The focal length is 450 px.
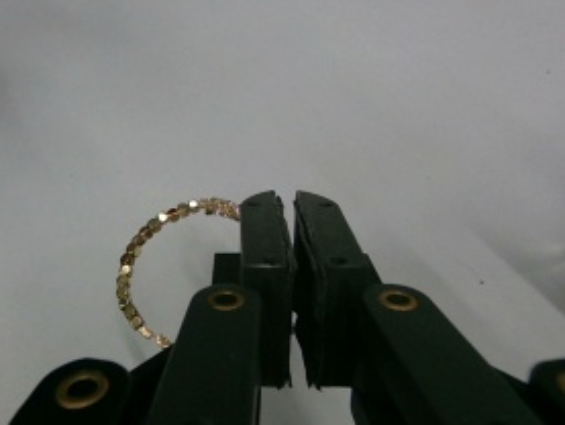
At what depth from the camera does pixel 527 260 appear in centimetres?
14.3

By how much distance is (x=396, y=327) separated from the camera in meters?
0.06

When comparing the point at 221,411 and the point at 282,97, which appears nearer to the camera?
the point at 221,411

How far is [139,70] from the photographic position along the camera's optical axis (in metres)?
0.19

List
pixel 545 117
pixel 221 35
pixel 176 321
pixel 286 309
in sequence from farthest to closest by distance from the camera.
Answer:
pixel 221 35
pixel 545 117
pixel 176 321
pixel 286 309

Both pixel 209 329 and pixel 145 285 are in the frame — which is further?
pixel 145 285

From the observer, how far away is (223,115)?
0.17 meters

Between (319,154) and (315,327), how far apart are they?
0.313 feet

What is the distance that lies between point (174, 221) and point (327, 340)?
8.5 centimetres

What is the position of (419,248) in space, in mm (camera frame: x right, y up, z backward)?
(43, -11, -145)

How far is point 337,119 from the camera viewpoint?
0.568ft

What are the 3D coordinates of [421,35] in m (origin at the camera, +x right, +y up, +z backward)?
(0.061, 0.079, -0.199)

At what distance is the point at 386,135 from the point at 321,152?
2.6cm

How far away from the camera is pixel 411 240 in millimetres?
146

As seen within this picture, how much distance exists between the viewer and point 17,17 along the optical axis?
208mm

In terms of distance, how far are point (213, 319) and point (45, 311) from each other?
0.304 ft

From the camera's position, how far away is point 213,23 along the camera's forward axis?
0.671 feet

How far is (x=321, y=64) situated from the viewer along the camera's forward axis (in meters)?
0.19

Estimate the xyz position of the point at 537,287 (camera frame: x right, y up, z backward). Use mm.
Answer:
(76, -22, -139)

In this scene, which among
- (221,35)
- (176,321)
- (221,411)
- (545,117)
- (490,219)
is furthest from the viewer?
(221,35)

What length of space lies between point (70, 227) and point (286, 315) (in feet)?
0.33

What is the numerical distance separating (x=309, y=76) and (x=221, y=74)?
0.122 ft

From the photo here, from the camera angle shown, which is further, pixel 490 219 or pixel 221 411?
pixel 490 219
